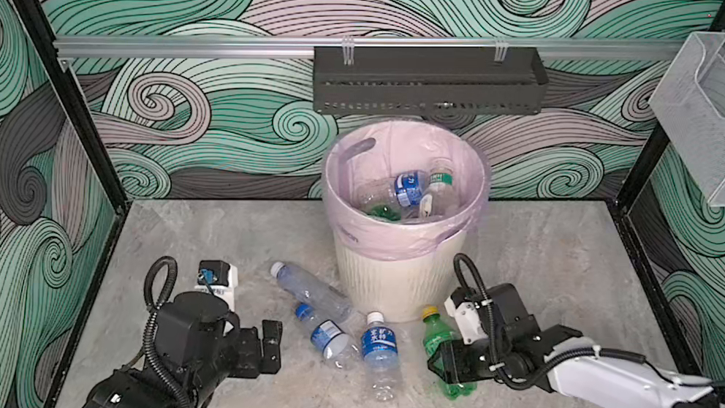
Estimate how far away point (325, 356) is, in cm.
94.1
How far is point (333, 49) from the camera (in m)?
0.954
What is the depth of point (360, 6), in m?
0.911
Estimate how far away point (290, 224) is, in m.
1.200
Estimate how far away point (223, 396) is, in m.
0.933
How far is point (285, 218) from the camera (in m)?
1.206
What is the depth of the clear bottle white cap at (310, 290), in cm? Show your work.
True span ≈ 19.2 cm
Opposite edges: (269, 269), (352, 311)
Apparent span = √((352 - 269)² + (311 - 269)²) = 93 px
Focal length ≈ 530 px
Depth = focal length × true span / apparent span = 530 × 19.2 / 93 = 109.4 cm
